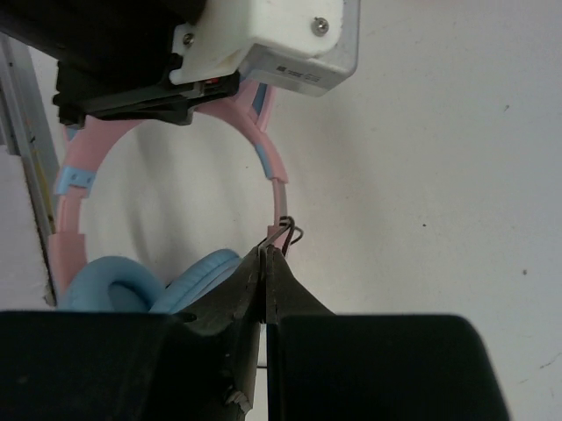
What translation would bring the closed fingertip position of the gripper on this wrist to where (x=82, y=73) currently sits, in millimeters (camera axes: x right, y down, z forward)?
(-91, -86, 16)

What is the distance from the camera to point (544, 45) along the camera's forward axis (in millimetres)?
444

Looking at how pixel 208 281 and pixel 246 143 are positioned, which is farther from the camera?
pixel 246 143

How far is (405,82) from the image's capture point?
41.7 cm

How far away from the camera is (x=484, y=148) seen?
0.422 meters

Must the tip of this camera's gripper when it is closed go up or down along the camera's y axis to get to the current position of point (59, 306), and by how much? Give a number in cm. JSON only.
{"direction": "down", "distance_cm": 4.3}

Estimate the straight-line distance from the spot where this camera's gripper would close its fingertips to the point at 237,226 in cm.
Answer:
23.3

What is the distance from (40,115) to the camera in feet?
1.200

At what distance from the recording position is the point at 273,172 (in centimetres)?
21.5

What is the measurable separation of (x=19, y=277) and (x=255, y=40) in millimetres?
370

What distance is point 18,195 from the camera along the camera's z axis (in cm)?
35.3

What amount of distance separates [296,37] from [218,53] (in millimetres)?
31

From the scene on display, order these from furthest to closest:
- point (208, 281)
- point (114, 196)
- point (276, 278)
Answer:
point (114, 196) → point (208, 281) → point (276, 278)

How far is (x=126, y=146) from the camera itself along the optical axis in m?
0.372

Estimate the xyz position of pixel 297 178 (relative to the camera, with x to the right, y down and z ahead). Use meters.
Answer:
(0.018, -0.042, 0.391)

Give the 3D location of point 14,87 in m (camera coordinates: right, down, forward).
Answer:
(-0.296, -0.143, 0.377)

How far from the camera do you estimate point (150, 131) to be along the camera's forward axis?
376 millimetres

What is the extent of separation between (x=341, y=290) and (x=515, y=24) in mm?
412

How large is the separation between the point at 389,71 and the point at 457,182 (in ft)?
0.519

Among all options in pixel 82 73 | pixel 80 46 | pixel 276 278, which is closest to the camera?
pixel 276 278

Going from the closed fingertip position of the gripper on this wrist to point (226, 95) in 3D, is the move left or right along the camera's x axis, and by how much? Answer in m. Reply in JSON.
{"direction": "left", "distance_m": 0.020}

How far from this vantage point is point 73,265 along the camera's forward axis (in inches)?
9.84

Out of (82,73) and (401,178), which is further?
(401,178)

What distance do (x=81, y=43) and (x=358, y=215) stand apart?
0.318m

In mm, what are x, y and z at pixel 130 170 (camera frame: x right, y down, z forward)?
(-163, -49, 370)

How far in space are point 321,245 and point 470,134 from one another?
233 millimetres
